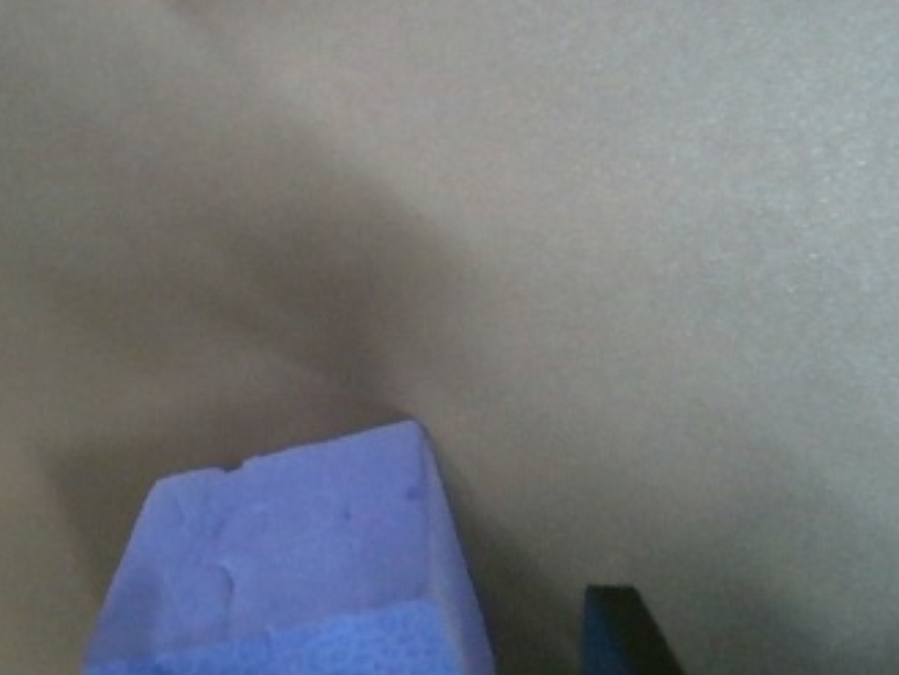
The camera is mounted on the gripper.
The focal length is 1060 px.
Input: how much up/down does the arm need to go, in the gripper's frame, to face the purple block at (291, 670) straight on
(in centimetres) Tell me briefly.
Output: Move 0.4 centimetres down.
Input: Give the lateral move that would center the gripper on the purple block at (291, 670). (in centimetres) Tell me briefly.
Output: Around 0.3 centimetres right.
